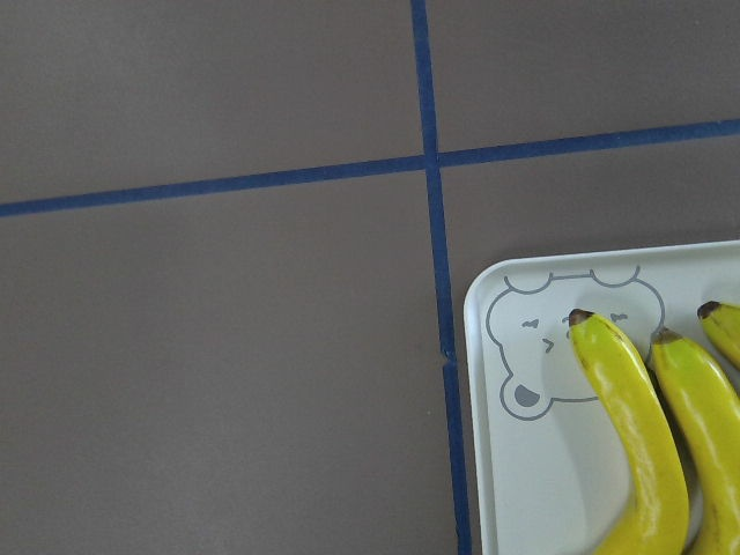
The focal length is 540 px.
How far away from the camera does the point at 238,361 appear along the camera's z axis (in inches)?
15.25

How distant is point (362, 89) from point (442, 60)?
0.185ft

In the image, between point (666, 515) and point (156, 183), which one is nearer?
point (666, 515)

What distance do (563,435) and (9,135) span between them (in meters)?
0.453

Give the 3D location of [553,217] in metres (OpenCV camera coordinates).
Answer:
(0.121, -0.041, 0.356)

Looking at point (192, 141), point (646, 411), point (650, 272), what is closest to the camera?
point (646, 411)

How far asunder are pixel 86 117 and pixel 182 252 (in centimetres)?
12.2

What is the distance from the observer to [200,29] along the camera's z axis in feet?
1.235

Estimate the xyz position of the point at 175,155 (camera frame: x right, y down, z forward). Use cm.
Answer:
(-13.9, -8.9, 38.4)

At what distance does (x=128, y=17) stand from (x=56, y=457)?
33.0 cm

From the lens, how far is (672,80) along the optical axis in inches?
13.47

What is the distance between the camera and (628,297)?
0.353m

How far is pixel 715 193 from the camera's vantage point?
34.4 centimetres

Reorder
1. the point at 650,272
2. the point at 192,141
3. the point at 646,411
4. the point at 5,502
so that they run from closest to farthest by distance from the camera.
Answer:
1. the point at 646,411
2. the point at 650,272
3. the point at 192,141
4. the point at 5,502

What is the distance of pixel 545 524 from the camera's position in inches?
14.40

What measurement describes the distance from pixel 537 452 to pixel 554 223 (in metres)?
0.155

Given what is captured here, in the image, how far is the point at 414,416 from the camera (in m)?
0.374

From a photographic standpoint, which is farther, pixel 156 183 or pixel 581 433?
pixel 156 183

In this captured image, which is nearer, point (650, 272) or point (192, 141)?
point (650, 272)

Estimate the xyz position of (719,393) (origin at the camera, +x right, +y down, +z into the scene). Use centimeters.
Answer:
(21.0, 6.8, 32.2)

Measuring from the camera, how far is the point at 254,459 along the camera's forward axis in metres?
0.390

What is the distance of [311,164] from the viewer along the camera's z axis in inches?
14.68

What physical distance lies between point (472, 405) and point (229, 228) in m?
0.208
